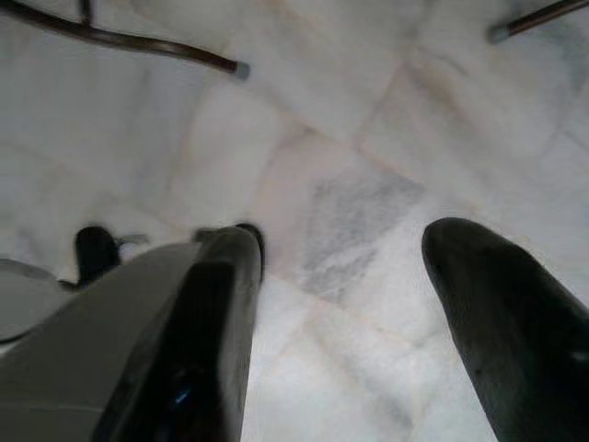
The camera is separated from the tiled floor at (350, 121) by 62.0 centimeters.
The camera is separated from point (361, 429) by 63.6 centimeters.
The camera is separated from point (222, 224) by 62.8 centimeters.
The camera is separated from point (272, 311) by 63.2 centimeters.
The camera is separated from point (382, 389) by 63.3 centimeters.
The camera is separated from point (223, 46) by 61.7 centimeters.
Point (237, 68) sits 60.9 centimeters from the camera.
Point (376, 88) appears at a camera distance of 61.7 centimeters.
